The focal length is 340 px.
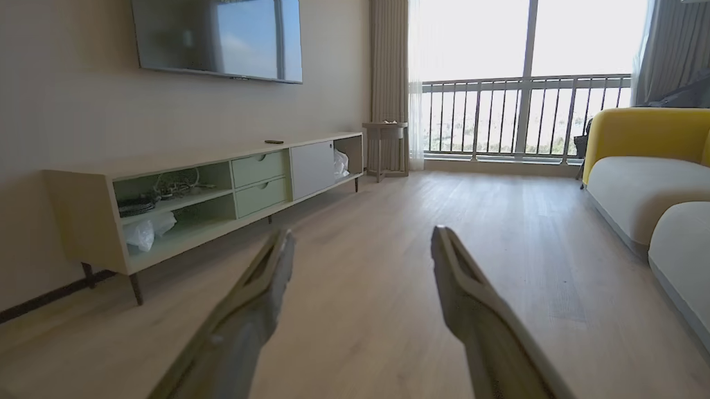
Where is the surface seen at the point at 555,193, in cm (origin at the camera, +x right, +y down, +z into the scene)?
(150.2, -4.0, 255.9)

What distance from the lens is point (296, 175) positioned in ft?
6.62

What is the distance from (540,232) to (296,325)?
1.40m

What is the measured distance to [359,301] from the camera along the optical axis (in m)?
1.29

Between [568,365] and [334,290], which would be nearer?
[568,365]

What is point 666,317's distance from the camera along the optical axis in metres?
1.10

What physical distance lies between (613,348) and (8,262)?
199.8 cm

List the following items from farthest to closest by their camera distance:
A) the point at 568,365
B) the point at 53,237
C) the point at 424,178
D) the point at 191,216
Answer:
the point at 424,178 > the point at 191,216 > the point at 53,237 > the point at 568,365

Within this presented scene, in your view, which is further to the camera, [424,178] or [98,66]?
[424,178]

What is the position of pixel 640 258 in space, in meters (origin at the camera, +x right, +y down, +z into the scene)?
(1.226, 0.254, 1.457)

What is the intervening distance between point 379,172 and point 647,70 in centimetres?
237.3

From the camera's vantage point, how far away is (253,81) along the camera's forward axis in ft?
7.07

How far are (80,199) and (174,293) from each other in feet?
1.60

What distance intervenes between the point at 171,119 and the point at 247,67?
0.57 m

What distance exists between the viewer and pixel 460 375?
91.9cm

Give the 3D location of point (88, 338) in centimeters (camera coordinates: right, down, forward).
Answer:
(-87.3, 45.6, 113.4)

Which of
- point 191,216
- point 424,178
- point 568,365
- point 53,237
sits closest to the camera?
point 568,365

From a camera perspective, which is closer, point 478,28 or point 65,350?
point 65,350

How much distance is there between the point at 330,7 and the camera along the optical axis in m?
2.90

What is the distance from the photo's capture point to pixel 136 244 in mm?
1302

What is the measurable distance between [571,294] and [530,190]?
157.8cm

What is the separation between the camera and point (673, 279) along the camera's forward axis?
3.515 ft

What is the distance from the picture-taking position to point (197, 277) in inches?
60.07
